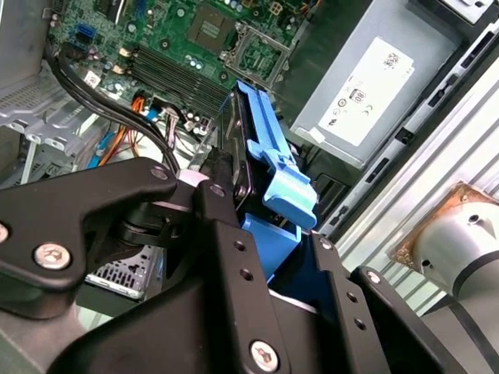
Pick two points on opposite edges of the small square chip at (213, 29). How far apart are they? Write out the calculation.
True size ≈ 4.1 cm
Endpoints: (193, 21), (228, 35)
Size in pixels = sqrt((228 - 193)^2 + (35 - 21)^2) = 38 px
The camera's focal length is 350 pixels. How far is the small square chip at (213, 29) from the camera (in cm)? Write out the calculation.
Distance = focal length * true size / size in pixels = 350 * 4.1 / 38 = 37.8 cm
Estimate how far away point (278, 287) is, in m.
0.12
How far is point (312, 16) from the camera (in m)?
0.38
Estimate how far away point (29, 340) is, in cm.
6.2
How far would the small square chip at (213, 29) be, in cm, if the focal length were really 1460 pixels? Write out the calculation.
Distance = focal length * true size / size in pixels = 1460 * 4.1 / 38 = 157.5 cm
